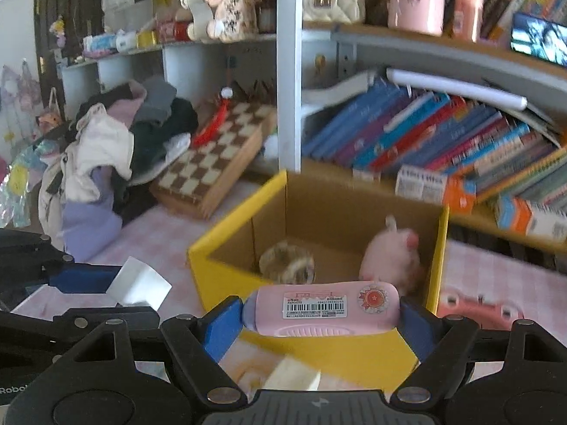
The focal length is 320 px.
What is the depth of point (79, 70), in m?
0.968
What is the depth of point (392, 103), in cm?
55.0
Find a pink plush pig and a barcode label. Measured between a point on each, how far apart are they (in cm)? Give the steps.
Pink plush pig: at (390, 260), depth ≈ 38.3 cm
Barcode label: at (332, 306), depth ≈ 12.8 cm
Offset across the image ≈ 8.2 cm
Depth offset = 38.3 - 12.8 = 25.5 cm
Total distance = √(offset across the image² + depth offset²) = √(8.2² + 25.5²) = 26.8 cm
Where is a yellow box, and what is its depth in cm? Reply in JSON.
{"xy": [332, 215], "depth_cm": 46.5}
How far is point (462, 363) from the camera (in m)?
0.067
